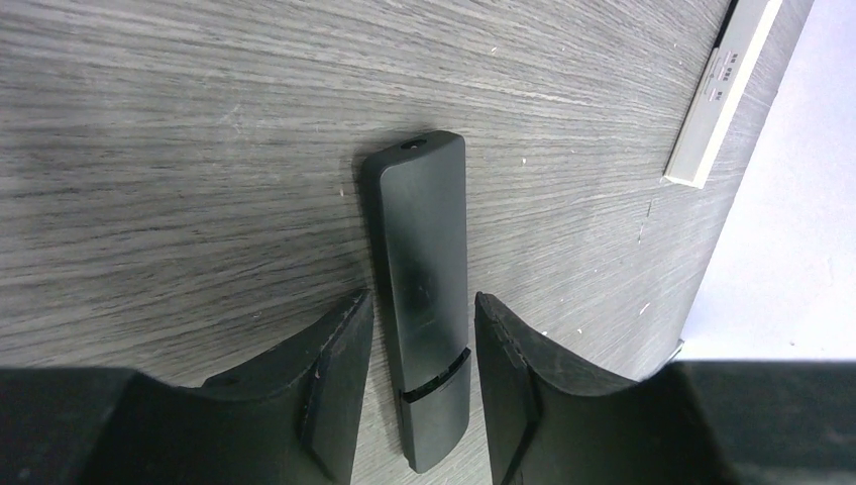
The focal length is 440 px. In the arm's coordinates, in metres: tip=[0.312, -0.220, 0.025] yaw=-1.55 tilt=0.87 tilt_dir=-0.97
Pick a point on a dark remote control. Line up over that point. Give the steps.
Dark remote control: pixel (424, 253)
Where the gripper would land: (414, 295)
Error right in the picture: about 0.003 m
Error up in the picture: about 0.015 m
Picture right, in the arm's axes = (cos(yaw), sin(yaw)) = (cos(-1.55), sin(-1.55)) = (0.021, -1.000)
Picture up, in the arm's axes = (-sin(yaw), cos(yaw)) = (1.000, 0.021)
Move = error right * picture right + error up * picture up = 0.003 * (0.021, -1.000) + 0.015 * (1.000, 0.021) = (0.015, -0.003) m
Target = tip + move = (0.312, -0.220) + (0.015, -0.003) = (0.327, -0.223) m
Distance to move = sqrt(0.015^2 + (-0.003)^2) = 0.015 m
Lined up already (within 0.02 m)? 0.015 < 0.02, so yes
